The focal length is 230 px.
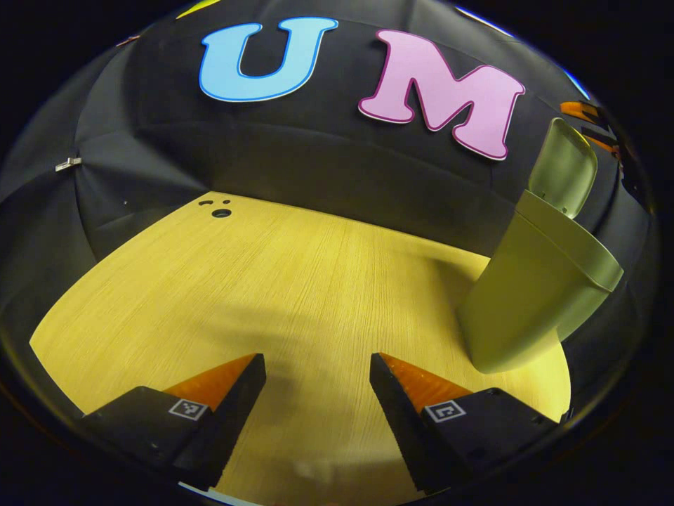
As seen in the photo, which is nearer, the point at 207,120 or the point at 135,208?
the point at 207,120

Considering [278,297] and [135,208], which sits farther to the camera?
[135,208]

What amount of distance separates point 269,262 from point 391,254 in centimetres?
29.4

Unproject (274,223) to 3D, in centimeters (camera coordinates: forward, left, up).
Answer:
(55.0, 15.8, 8.5)

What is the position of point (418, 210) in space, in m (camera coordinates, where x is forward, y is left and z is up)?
(0.542, -0.211, 0.124)

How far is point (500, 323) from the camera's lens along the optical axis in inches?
9.97

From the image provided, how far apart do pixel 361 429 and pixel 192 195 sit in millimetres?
795

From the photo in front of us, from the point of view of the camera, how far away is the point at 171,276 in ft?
1.06

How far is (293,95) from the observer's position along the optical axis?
374 millimetres

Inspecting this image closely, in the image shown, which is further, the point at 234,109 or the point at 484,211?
the point at 484,211

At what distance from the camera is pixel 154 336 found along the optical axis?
0.22 m

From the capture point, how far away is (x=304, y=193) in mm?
575

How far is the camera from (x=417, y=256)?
1.856 feet

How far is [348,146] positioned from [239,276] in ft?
1.28

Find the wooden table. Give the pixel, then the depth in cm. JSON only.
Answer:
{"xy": [288, 281], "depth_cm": 39.0}

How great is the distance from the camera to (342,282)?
0.42m

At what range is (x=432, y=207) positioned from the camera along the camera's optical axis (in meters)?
0.53

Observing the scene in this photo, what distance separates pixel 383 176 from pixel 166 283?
1.722ft

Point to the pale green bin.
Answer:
[530, 295]
